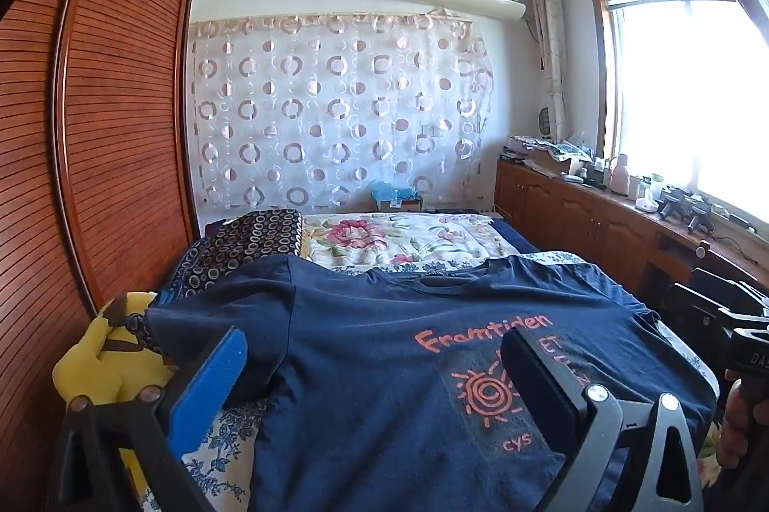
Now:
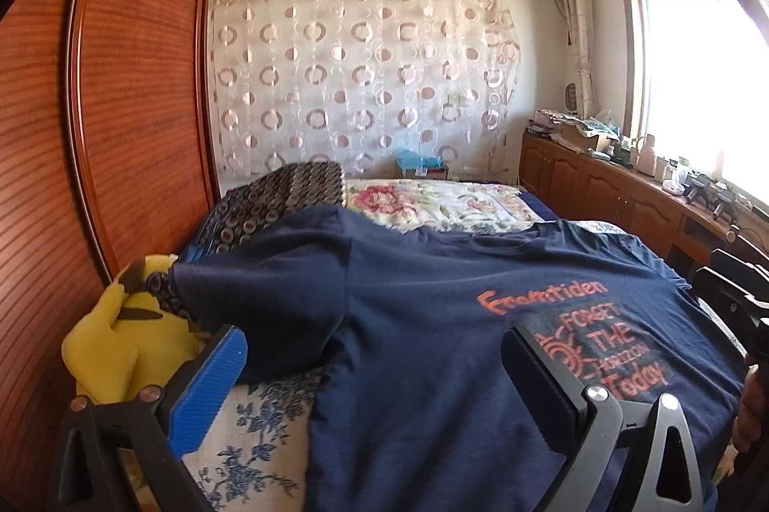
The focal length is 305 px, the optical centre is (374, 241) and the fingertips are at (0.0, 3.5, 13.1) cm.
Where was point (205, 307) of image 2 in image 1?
[174, 346]
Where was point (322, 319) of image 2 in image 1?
[267, 358]
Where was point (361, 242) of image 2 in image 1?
[306, 289]
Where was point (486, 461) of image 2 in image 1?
[403, 482]
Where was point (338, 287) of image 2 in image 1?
[282, 330]
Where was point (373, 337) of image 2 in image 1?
[312, 373]
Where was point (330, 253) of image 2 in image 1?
[277, 300]
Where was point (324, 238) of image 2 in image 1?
[273, 287]
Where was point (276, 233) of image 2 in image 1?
[234, 281]
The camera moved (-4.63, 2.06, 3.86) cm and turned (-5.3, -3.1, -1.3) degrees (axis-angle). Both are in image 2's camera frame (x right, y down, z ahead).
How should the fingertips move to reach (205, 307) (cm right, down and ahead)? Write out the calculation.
In image 1: (174, 346)
Lens distortion: too large to triangulate
Depth ≈ 21.8 cm
Right of the camera ≈ -13.8 cm
Down from the camera ≈ 5.5 cm
Offset = (right, down, depth) - fingertips = (-13.8, 5.5, 21.8) - (0.0, 3.5, 13.1) = (-13.8, 2.0, 8.7) cm
Between the fingers? no
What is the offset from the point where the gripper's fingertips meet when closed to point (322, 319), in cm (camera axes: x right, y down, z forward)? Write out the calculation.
In image 1: (267, 358)
Lens distortion: too large to triangulate
Depth ≈ 22.8 cm
Right of the camera ≈ -4.0 cm
Down from the camera ≈ 6.0 cm
Offset = (right, down, depth) - fingertips = (-4.0, 6.0, 22.8) - (0.0, 3.5, 13.1) = (-4.0, 2.5, 9.7) cm
Between the fingers? no
